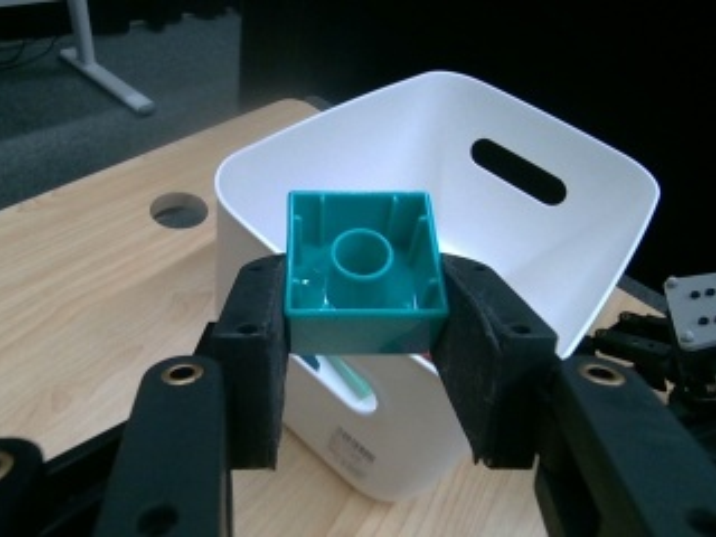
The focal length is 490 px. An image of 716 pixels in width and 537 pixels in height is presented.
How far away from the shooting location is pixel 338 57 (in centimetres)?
133.1

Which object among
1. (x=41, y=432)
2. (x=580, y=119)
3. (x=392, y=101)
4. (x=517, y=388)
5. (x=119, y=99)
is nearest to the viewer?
(x=517, y=388)

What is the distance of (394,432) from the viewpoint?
22.0 centimetres

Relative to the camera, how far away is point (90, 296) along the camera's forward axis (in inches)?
13.15

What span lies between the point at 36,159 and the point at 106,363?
1323 millimetres

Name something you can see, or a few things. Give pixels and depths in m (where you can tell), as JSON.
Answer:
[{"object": "teal block", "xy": [361, 269]}, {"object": "white bin", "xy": [556, 240], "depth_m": 0.398}]

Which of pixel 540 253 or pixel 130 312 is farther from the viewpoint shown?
pixel 540 253

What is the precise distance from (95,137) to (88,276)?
133.1cm

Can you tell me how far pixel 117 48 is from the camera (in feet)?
6.11

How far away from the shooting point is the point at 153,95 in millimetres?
1689

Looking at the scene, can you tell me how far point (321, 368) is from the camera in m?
0.34

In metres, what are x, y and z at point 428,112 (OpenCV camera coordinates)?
(0.055, -0.123, 0.390)

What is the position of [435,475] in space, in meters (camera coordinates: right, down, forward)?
(0.038, 0.104, 0.248)

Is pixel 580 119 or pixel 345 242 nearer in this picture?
pixel 345 242

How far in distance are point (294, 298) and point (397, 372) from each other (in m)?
0.11

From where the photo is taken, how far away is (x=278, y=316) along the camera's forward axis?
0.09 meters

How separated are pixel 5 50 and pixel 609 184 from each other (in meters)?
2.10

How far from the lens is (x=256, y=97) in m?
1.45
